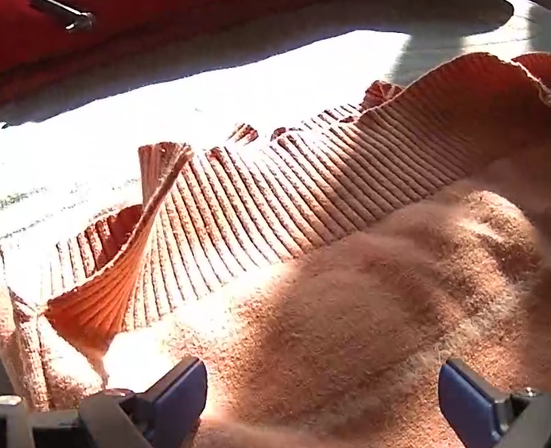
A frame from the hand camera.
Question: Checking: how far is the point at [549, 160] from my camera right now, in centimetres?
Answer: Depth: 27.9 cm.

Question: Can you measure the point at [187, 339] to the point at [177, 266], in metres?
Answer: Somewhere around 0.045 m.

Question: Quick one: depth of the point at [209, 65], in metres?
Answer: 0.488 m from the camera.

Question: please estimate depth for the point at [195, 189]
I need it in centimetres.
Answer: Around 27.4 cm.

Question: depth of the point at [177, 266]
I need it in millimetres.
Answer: Close to 234 mm.

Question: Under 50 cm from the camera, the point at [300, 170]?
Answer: Yes.

